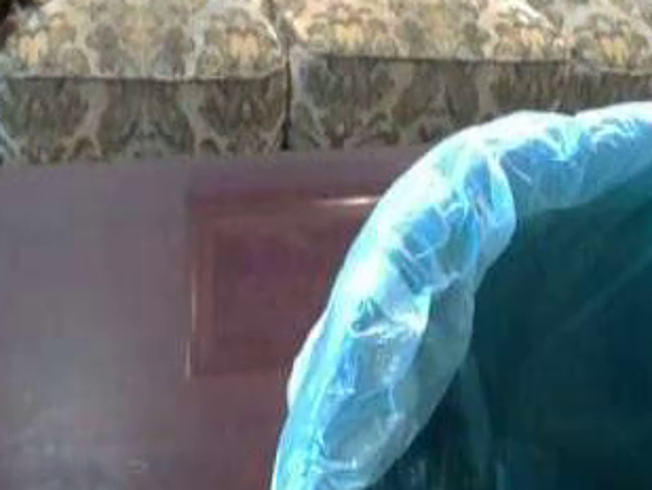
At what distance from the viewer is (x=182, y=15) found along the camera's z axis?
124.9cm

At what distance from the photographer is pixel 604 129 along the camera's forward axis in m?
0.209

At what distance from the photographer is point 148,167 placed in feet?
2.744

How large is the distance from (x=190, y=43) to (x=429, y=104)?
1.485 ft

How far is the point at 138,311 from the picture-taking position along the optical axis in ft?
2.180

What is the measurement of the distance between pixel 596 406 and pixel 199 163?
64.3 centimetres

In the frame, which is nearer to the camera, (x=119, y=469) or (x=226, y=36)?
(x=119, y=469)

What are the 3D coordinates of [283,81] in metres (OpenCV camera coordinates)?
(-0.082, -0.221, 1.260)

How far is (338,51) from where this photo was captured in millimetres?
1263

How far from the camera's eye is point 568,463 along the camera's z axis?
302 mm

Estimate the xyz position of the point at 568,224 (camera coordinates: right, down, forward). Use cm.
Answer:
(7.5, -0.4, 22.6)

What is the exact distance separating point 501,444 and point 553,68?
119.3 cm

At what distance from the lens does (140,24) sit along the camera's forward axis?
3.970 feet

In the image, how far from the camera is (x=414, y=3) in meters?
1.386

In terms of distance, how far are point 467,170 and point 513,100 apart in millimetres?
1243

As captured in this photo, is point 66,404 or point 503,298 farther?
point 66,404

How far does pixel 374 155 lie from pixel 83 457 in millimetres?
510

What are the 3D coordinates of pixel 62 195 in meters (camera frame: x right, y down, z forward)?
(-0.310, -0.044, 0.779)

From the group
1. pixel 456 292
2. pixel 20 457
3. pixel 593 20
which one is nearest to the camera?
pixel 456 292

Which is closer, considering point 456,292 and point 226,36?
point 456,292

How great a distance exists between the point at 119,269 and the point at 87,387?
0.445 feet

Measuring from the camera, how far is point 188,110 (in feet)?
3.987

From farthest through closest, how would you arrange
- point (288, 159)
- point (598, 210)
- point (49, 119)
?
point (49, 119) > point (288, 159) > point (598, 210)
